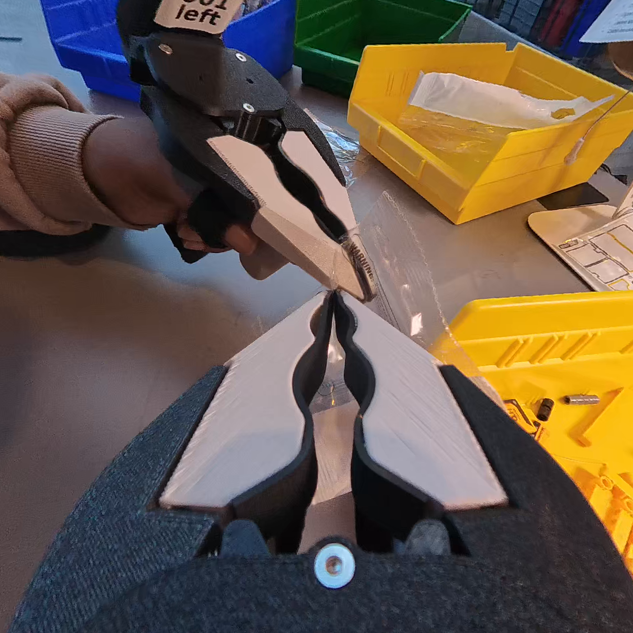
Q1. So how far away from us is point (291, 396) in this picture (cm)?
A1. 8.5 centimetres.

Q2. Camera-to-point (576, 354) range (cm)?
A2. 21.3 centimetres.

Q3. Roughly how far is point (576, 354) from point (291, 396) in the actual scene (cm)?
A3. 21.0 centimetres.

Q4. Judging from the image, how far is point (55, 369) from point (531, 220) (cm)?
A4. 46.4 centimetres.

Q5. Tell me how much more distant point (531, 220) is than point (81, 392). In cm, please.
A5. 17.2 centimetres.

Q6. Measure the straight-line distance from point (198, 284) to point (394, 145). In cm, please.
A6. 26.3 centimetres.

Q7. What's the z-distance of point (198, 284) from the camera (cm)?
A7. 29.7 centimetres.

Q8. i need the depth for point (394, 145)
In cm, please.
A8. 40.1 centimetres.

